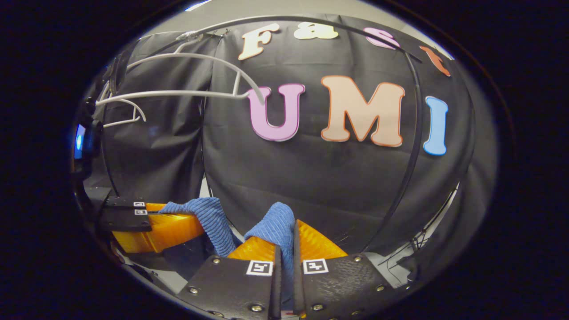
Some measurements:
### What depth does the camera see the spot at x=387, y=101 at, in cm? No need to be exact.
~40 centimetres

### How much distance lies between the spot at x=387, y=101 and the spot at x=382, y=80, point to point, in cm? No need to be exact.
~11 centimetres

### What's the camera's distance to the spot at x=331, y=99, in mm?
~484 millimetres

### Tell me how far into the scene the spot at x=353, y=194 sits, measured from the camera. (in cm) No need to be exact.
~58 centimetres

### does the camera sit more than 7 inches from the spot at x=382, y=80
yep

